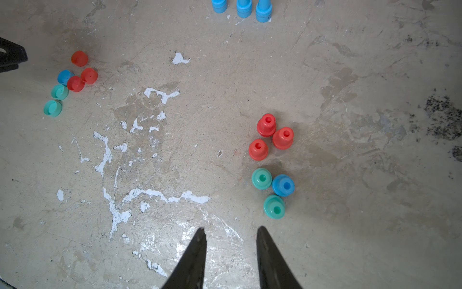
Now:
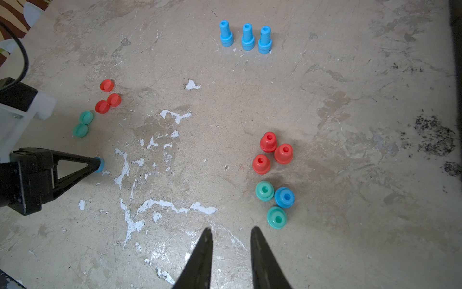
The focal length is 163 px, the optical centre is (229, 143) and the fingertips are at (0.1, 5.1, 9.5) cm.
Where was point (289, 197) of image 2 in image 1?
[289, 186]
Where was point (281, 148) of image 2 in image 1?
[281, 132]
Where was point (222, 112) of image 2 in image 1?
[215, 90]
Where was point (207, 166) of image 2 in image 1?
[199, 151]
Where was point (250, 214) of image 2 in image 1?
[245, 203]
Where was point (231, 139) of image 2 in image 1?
[225, 121]
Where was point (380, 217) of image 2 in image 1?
[382, 205]
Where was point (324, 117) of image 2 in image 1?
[329, 97]
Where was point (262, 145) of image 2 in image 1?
[259, 129]
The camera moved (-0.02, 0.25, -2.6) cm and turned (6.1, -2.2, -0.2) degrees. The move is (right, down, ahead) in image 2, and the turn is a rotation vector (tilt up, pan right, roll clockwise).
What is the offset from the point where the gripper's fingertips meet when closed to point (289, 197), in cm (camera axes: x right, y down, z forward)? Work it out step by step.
In image 1: (289, 186)
Lens distortion: small
With the camera's turn undone = (289, 186) rotated by (-6.1, 2.2, 0.2) degrees = (298, 206)
Parallax in x = 298 − 289 = 9 px, too small to triangulate
Depth ≈ 20.2 cm
Right of the camera ≈ 7.4 cm
Down from the camera ≈ 6.2 cm
Offset = (right, down, depth) − fingertips = (7.4, 6.2, 20.2) − (0.1, 5.1, 9.5) = (7.3, 1.1, 10.7) cm
If I closed now, would that point be between the fingertips? no
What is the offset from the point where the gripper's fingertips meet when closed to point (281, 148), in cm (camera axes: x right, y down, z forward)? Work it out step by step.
In image 1: (281, 132)
Lens distortion: small
With the camera's turn undone = (281, 132) rotated by (-6.1, 2.2, 0.2) degrees = (288, 150)
Parallax in x = 288 − 281 = 7 px, too small to triangulate
Depth ≈ 21.9 cm
Right of the camera ≈ 7.0 cm
Down from the camera ≈ 0.5 cm
Offset = (right, down, depth) − fingertips = (7.0, 0.5, 21.9) − (0.1, 5.1, 9.5) = (6.9, -4.6, 12.4) cm
If I closed now, would that point be between the fingertips? no
